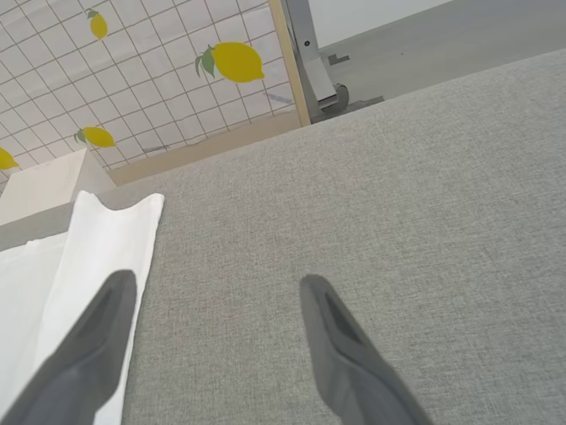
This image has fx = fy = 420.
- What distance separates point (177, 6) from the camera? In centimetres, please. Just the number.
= 67.4
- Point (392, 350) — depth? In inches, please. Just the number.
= 7.9
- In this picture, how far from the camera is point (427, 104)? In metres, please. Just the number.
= 0.329
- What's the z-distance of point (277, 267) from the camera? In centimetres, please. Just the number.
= 24.7
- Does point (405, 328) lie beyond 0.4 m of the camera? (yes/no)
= No.
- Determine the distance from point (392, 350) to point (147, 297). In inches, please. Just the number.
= 5.8
